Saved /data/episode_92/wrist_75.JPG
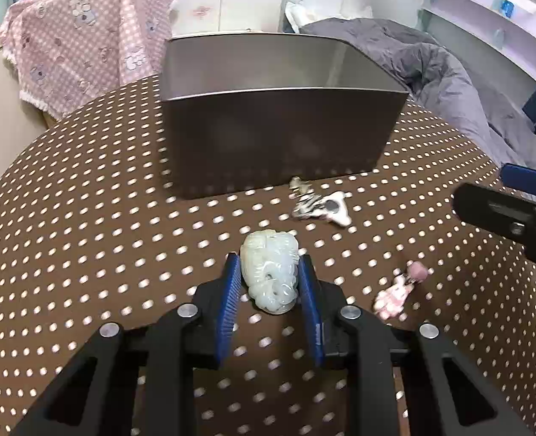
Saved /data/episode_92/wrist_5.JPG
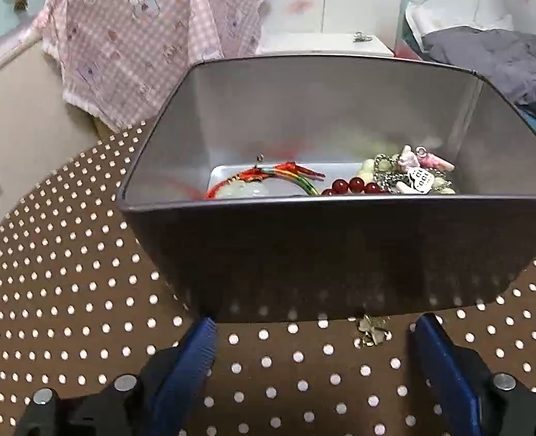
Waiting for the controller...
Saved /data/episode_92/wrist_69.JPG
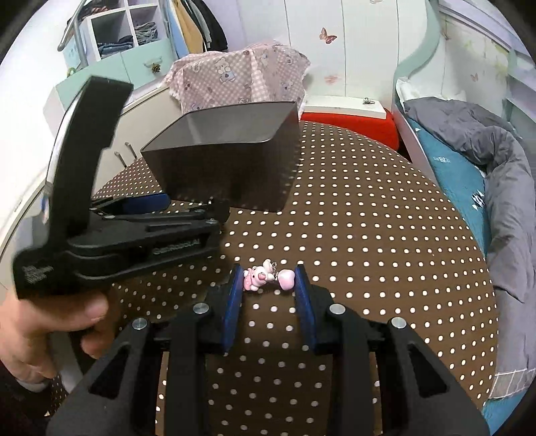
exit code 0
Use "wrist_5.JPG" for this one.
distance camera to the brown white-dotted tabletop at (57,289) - 14.2cm
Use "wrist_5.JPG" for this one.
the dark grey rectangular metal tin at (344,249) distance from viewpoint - 8.4cm
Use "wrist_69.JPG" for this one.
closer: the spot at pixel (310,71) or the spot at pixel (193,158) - the spot at pixel (193,158)
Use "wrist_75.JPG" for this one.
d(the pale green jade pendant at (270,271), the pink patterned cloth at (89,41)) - 92.3cm
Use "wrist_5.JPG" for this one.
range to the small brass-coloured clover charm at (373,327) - 11.6cm
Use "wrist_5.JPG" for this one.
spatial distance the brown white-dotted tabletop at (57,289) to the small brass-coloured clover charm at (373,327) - 15.9cm
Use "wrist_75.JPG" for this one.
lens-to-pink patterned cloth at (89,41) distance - 55.2cm
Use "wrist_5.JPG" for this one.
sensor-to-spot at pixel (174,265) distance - 9.2cm
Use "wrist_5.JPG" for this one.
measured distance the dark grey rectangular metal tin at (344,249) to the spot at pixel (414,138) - 11.2cm
